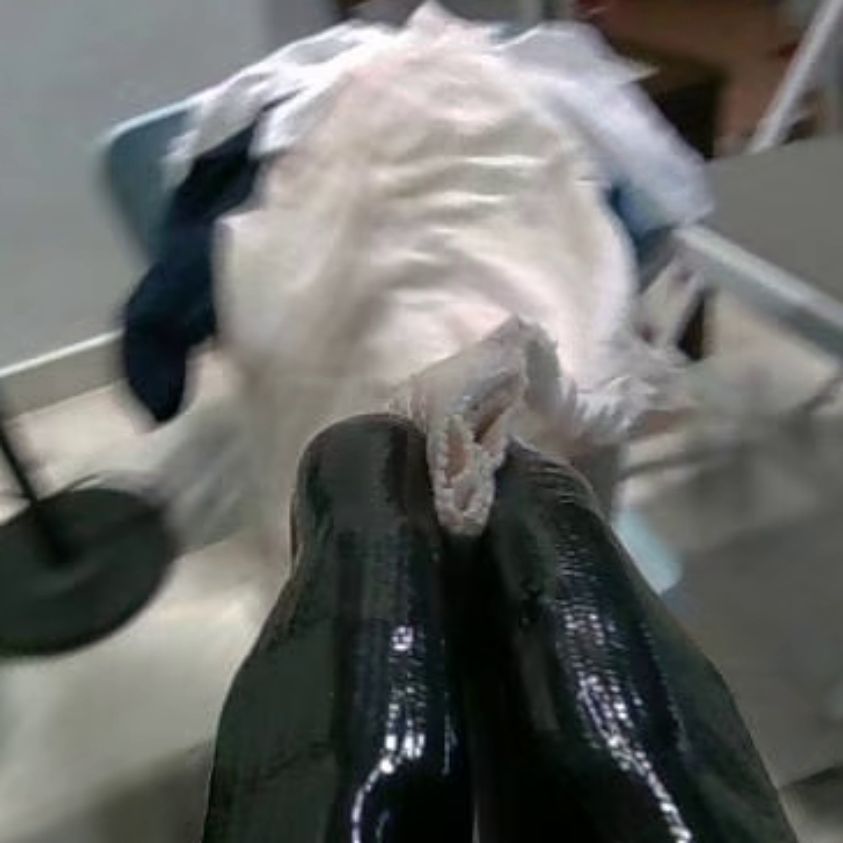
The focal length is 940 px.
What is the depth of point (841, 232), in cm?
85.1
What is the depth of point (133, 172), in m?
0.75
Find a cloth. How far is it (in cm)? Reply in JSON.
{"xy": [172, 304], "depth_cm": 56.2}
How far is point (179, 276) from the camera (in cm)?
56.8
